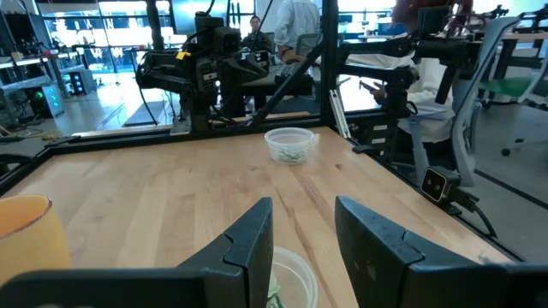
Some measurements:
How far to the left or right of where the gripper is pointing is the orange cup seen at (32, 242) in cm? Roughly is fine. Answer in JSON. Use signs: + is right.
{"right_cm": -24}

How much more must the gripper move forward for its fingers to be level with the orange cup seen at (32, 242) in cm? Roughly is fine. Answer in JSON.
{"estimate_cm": 12}

